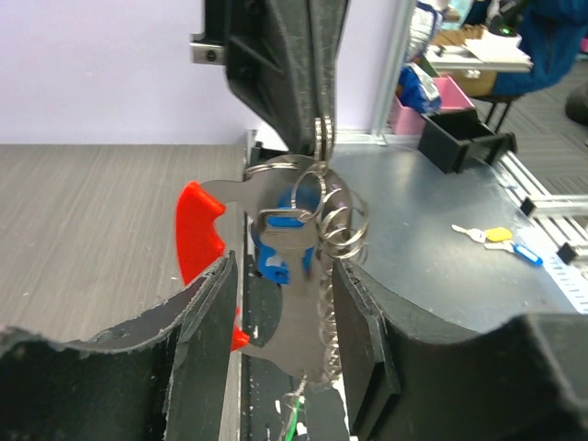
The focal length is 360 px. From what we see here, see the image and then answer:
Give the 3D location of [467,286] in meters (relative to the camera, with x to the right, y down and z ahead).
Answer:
(0.252, 0.093, 0.525)

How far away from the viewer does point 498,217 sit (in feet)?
2.099

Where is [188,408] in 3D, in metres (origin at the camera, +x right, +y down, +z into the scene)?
(-0.023, 0.040, 0.076)

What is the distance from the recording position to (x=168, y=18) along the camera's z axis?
2.053 feet

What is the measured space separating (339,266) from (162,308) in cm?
6.5

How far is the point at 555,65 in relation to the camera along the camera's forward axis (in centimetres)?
122.4

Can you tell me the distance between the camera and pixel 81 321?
0.454 metres

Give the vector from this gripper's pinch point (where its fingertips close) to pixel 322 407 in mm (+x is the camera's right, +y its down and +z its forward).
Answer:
(34, 185, 246)

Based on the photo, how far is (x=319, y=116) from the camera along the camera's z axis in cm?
13.7

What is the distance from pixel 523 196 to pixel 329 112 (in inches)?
27.48

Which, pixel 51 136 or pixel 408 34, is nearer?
pixel 408 34

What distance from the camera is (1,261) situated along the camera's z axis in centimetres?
51.4

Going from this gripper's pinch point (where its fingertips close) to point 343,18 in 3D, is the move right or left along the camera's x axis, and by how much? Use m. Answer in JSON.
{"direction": "right", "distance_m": 0.023}

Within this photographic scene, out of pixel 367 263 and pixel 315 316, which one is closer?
pixel 315 316

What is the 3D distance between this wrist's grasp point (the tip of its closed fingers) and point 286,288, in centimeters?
1.9

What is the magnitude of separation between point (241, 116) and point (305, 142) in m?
0.667

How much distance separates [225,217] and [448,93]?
0.625 meters

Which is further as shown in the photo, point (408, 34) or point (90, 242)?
point (408, 34)

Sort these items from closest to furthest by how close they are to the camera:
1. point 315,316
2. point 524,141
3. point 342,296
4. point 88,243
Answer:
point 342,296 → point 315,316 → point 88,243 → point 524,141

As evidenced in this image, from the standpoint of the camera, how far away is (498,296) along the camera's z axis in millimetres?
516

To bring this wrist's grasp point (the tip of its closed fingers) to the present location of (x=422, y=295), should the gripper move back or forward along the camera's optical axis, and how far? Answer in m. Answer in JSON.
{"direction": "forward", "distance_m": 0.361}

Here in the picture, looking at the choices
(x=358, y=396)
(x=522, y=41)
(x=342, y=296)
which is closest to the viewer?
(x=358, y=396)

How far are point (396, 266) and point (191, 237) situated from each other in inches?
17.01

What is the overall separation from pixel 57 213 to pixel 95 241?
0.102 meters

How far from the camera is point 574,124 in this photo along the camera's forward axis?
8.842 ft

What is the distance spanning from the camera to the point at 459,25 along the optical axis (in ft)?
4.977

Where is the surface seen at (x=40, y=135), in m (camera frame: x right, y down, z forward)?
(-0.533, -0.182, 0.748)
